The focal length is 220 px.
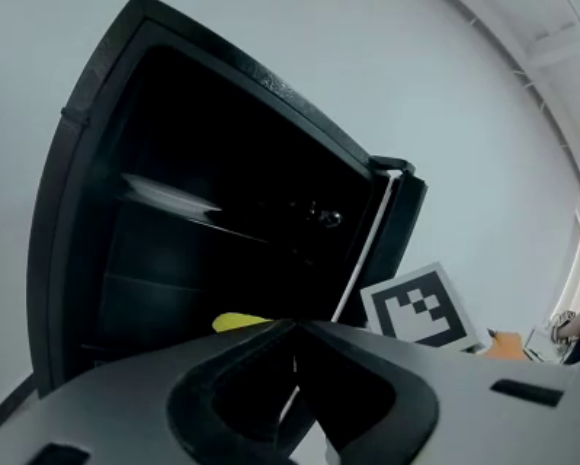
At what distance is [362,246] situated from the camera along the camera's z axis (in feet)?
1.050

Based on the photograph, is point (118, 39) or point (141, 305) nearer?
point (118, 39)

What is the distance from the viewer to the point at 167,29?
0.115m

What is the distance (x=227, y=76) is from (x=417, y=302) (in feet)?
0.753

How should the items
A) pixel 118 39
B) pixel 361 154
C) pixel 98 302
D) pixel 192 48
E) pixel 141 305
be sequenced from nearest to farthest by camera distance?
1. pixel 118 39
2. pixel 192 48
3. pixel 361 154
4. pixel 98 302
5. pixel 141 305

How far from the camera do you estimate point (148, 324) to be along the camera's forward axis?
48.5 centimetres

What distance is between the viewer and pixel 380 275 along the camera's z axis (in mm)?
309

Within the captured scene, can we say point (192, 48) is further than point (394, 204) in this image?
No

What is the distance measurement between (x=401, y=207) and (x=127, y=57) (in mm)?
350

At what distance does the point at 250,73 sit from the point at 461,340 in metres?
0.256

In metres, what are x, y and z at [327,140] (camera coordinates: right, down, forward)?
(0.044, -0.106, 0.236)

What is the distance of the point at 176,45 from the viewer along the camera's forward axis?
12.4cm

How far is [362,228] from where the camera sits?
1.057ft

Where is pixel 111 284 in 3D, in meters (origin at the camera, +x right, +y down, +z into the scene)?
(-0.392, 0.122, 0.406)

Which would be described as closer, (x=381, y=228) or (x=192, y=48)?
(x=192, y=48)

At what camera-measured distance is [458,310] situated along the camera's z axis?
118 millimetres

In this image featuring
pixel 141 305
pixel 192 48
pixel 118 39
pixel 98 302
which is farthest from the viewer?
pixel 141 305

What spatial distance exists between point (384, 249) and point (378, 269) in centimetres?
3.1

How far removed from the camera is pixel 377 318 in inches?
5.61

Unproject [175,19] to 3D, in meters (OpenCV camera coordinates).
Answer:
(-0.092, -0.165, 0.114)

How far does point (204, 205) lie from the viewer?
0.361m

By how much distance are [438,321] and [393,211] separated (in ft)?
0.671
